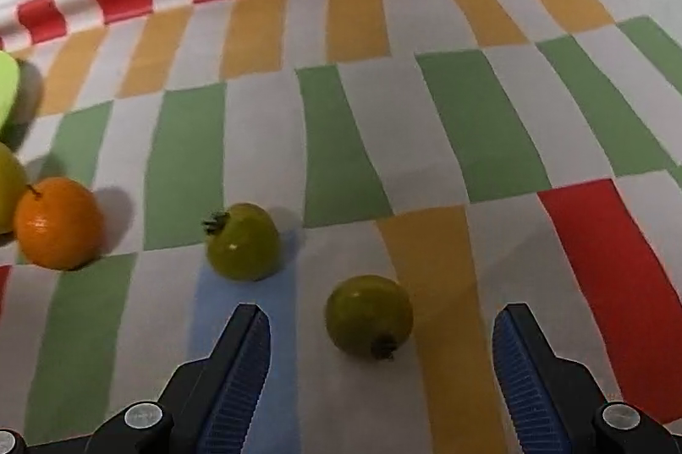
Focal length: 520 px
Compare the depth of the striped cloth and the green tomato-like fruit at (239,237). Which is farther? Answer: The striped cloth is the more distant one.
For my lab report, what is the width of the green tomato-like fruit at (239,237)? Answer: Roughly 2.7 centimeters.
